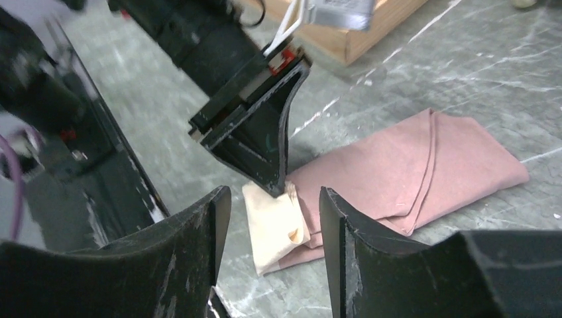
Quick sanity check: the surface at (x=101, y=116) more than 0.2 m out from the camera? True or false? true
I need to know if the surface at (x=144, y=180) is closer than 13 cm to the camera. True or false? false
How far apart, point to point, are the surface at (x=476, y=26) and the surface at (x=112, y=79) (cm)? around 48.4 cm
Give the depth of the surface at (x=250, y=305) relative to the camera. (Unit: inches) around 9.4 in
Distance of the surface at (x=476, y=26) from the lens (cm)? around 32.7 cm
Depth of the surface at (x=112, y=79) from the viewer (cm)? around 41.9 cm
